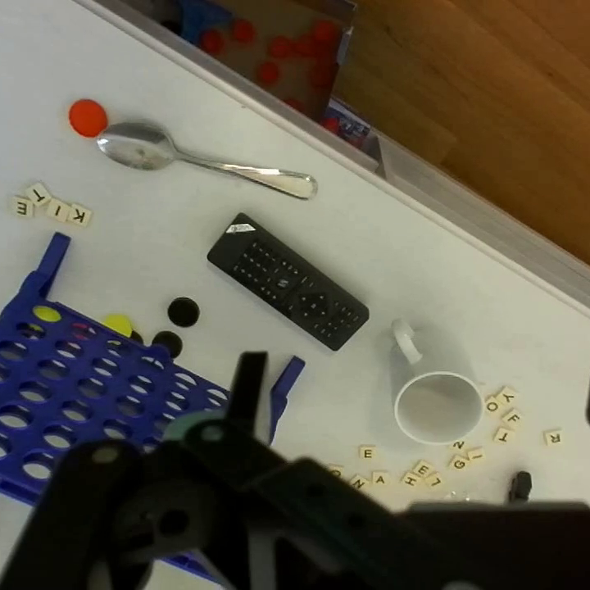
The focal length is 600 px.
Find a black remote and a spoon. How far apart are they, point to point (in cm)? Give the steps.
Black remote: pixel (289, 281), depth: about 57.4 cm
Spoon: pixel (156, 148), depth: about 52.5 cm
Offset in the image plane: about 16.1 cm
Depth offset = 57.4 - 52.5 = 4.9 cm
Total distance = sqrt(offset in the image plane^2 + depth offset^2) = sqrt(16.1^2 + 4.9^2) = 16.8 cm
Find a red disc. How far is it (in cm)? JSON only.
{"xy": [86, 118], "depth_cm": 53.4}
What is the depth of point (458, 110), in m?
1.135
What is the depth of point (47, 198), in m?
0.570
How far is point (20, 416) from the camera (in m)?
0.457
